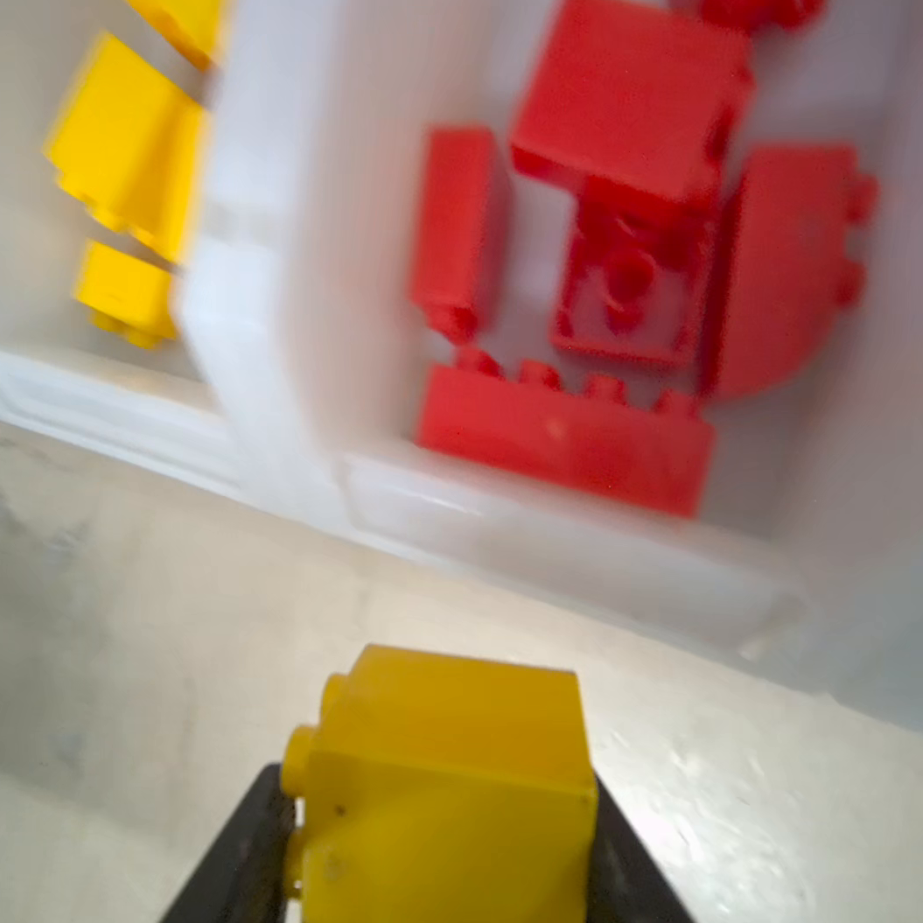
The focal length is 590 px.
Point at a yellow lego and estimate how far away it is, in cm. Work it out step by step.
Pixel: (444, 779)
Opposite edges: (304, 807), (592, 840)
Apparent span = sqrt((592 - 304)^2 + (840 - 807)^2) = 290 px
Physical span ≈ 3.9 cm
Depth = focal length * physical span / apparent span = 590 * 3.9 / 290 = 7.9 cm
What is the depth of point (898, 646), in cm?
9.5
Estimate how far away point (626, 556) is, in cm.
12.0
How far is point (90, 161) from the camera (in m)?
0.174
